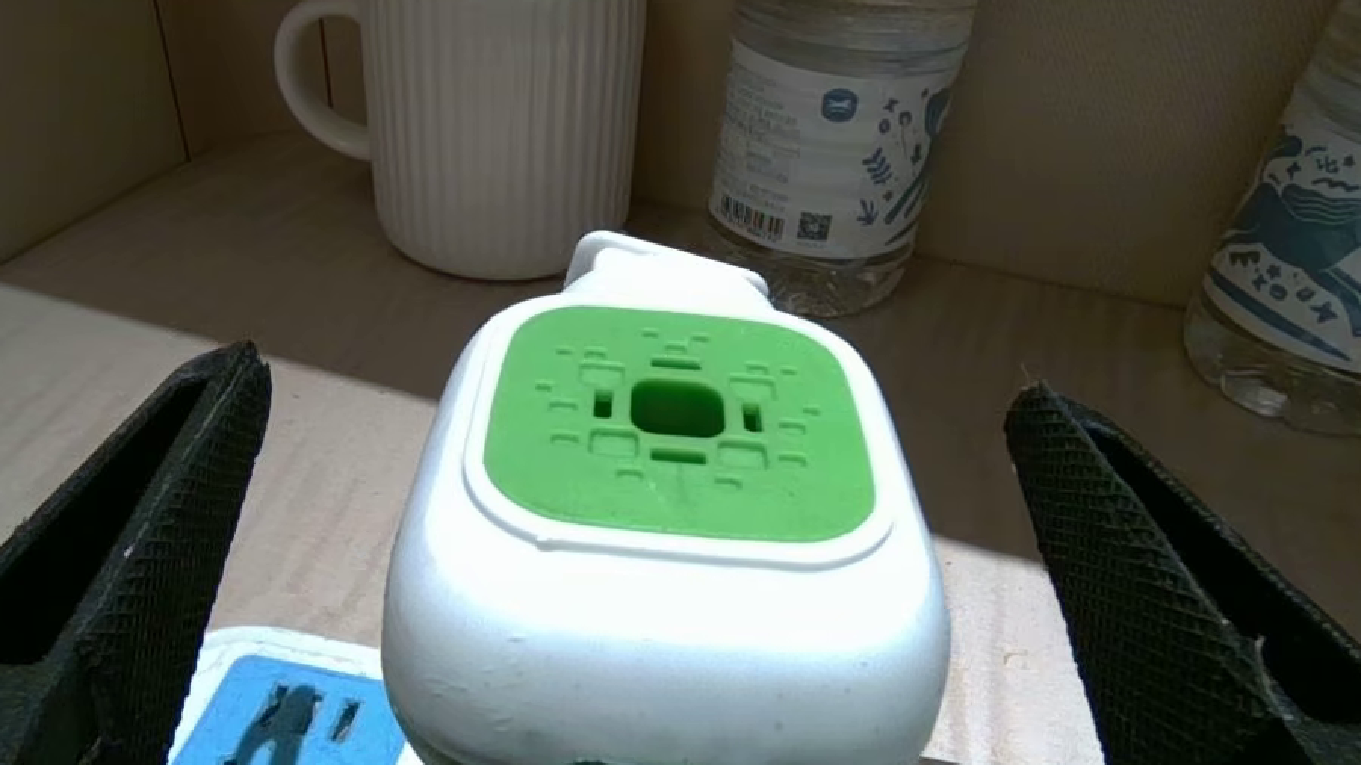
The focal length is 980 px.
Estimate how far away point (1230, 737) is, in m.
0.079
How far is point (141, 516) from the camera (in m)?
0.084
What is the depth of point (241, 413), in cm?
10.3
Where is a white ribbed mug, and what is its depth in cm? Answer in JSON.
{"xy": [492, 6], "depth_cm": 27.2}
